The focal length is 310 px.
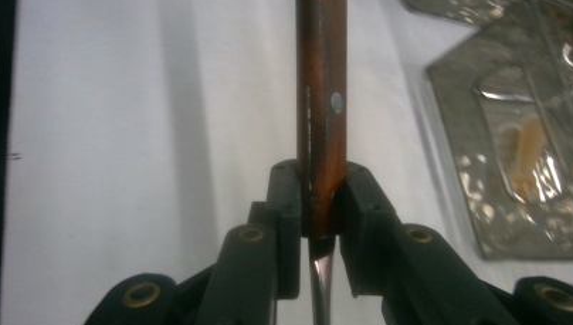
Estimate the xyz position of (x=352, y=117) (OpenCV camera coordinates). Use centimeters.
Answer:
(4.1, -2.8, 19.0)

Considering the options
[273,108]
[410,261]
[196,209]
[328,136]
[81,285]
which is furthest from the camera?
[273,108]

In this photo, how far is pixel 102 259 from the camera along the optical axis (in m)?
0.115

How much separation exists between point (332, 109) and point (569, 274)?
284mm

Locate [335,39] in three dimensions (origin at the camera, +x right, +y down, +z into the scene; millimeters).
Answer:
(13, -33, 83)

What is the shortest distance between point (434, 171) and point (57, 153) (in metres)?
0.210

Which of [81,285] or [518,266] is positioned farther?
[518,266]

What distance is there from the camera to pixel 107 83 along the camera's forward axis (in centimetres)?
13.4

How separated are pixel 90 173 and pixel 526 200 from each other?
22.3 centimetres

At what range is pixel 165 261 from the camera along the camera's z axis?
12.4 cm

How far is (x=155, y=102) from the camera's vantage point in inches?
5.54

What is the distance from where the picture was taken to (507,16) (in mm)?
182

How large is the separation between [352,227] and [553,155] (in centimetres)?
15.2

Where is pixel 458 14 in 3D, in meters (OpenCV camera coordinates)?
(0.149, -0.127, 0.263)

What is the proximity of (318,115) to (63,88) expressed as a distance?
11.0cm

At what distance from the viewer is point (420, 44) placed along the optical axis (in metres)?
0.244

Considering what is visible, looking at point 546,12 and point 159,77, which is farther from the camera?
point 546,12

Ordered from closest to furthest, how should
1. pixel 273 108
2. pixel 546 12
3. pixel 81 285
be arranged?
pixel 81 285, pixel 273 108, pixel 546 12

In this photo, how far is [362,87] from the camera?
20.2 cm

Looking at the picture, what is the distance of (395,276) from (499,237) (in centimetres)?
16.6

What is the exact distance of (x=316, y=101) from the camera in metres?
0.084

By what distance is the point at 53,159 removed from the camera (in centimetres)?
11.7

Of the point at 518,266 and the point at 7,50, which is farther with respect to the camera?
the point at 518,266
